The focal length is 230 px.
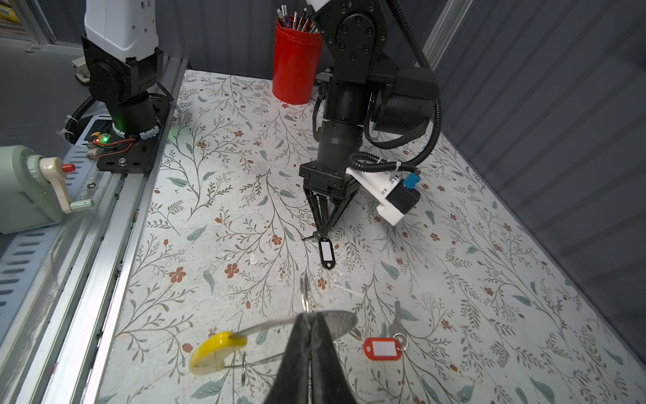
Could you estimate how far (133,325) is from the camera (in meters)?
0.24

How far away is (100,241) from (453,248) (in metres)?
0.54

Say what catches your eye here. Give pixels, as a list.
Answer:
- keyring [214,349]

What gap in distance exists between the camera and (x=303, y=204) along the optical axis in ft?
1.29

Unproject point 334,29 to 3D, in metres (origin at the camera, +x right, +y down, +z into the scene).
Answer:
(0.023, -0.152, 0.221)

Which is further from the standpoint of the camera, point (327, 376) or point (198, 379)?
point (198, 379)

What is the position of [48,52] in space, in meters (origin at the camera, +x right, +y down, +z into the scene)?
(-0.580, -0.299, 0.498)

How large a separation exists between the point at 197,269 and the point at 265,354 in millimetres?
128

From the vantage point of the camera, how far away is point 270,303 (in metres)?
0.28

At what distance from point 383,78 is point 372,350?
0.30 metres

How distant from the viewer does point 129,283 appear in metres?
0.27

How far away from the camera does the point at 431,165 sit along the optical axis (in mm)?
553

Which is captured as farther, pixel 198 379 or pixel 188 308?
pixel 188 308

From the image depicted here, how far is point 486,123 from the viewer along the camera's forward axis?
1.951 ft

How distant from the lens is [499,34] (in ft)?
1.84

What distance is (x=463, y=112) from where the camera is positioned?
2.147ft

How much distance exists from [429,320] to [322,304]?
6.05 inches
